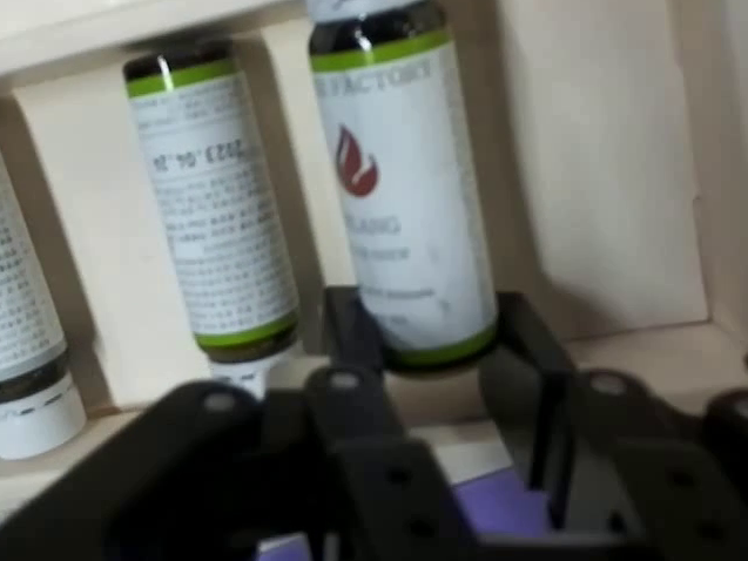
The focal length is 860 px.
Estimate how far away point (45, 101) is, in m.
0.194
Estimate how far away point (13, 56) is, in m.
0.169
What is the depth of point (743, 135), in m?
0.146
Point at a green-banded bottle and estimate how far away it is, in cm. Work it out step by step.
Pixel: (406, 198)
Opposite edges: (329, 155), (467, 128)
Size in the image = sqrt((467 - 329)^2 + (155 - 128)^2) = 141 px
Actual size ≈ 2.4 cm
Depth = focal length * actual size / size in the image = 860 * 2.4 / 141 = 14.6 cm
